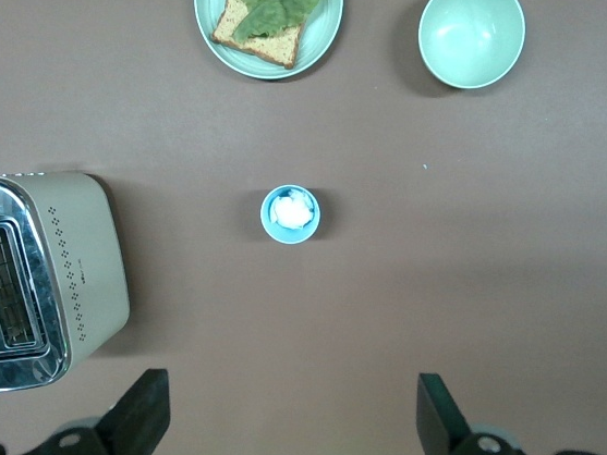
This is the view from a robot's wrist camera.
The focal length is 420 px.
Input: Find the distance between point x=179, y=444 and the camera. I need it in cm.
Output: 70.5 centimetres
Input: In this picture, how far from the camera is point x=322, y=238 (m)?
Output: 0.639 metres
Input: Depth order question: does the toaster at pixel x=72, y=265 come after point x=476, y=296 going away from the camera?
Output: no
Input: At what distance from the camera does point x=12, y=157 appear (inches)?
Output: 25.4 inches
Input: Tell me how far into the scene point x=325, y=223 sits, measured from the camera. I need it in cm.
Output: 63.6 centimetres
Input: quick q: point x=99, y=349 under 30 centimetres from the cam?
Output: no
